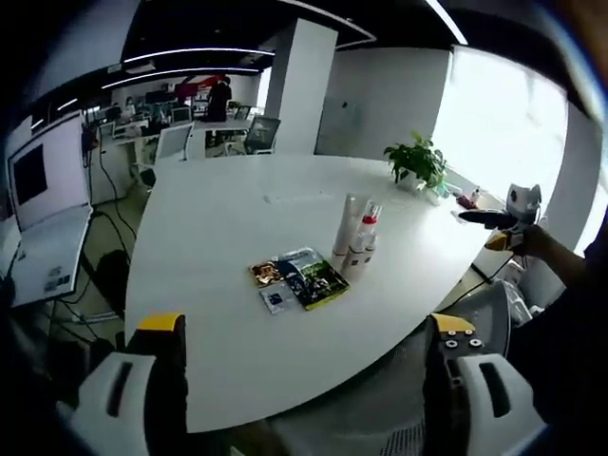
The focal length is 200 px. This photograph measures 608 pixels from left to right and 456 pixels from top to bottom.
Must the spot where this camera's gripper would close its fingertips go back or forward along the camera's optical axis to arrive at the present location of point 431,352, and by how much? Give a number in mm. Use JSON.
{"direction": "back", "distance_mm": 55}

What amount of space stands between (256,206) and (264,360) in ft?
1.594

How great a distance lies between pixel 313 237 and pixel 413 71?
3.065 m

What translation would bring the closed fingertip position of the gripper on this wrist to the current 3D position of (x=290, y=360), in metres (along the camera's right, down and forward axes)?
(-0.026, 0.165, 0.152)

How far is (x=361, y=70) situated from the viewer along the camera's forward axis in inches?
104.52

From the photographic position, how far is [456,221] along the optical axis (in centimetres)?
89.2

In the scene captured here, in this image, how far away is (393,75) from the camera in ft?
7.246

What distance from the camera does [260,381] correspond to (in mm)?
237

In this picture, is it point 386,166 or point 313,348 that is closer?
point 313,348

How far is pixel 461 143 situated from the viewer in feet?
5.898

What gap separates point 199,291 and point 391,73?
11.499 feet

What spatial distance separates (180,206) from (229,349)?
508 mm

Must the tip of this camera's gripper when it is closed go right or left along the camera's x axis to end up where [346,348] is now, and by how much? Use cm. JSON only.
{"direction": "right", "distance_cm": 7.1}

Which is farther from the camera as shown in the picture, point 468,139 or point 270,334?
point 468,139

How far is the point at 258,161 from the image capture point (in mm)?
1055

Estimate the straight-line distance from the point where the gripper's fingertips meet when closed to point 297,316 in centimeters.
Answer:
25.4

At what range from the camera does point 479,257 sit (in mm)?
1822

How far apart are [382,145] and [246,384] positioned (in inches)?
127.38

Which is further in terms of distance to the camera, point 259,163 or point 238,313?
point 259,163

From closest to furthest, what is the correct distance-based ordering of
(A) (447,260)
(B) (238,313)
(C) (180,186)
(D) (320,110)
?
(B) (238,313) → (A) (447,260) → (C) (180,186) → (D) (320,110)

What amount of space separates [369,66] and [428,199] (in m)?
3.015

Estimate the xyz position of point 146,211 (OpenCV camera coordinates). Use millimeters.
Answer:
(-548, -59, 521)

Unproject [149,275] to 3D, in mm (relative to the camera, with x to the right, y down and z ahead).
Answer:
(-358, 105, 342)

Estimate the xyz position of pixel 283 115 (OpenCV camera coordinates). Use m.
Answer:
(-0.360, -1.697, 2.661)

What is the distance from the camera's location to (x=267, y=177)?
0.877 m

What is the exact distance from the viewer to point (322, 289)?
0.410 metres

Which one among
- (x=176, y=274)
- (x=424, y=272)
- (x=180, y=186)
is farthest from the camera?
(x=180, y=186)
